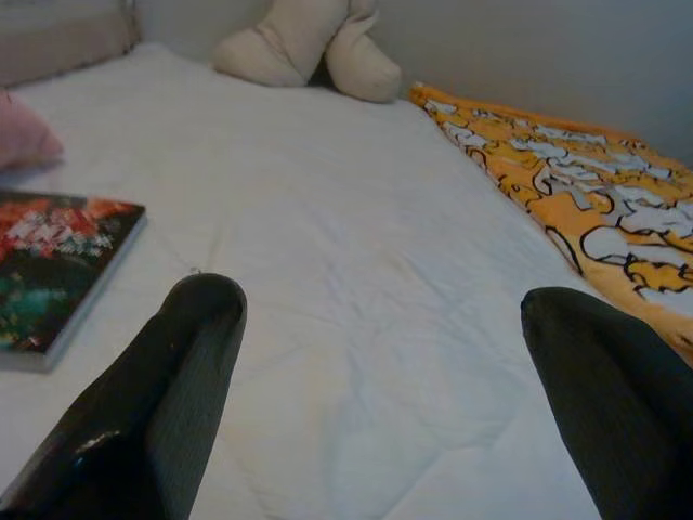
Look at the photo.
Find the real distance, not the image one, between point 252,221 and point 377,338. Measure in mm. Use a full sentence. Measured in 3D, the distance from point 252,221 to point 377,338 is 204 mm.
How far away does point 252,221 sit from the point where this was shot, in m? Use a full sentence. Along the camera's viewing axis, point 252,221 is 0.475 m out.
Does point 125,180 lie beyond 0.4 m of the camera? Yes
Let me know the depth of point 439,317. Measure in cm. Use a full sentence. Relative to the camera, point 439,317 sits at a depth of 39.5 cm.
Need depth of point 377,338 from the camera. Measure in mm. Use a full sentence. The camera sees point 377,338 at a depth of 355 mm.
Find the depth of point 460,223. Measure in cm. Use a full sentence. Along the camera's viewing axis, point 460,223 is 58.6 cm out.
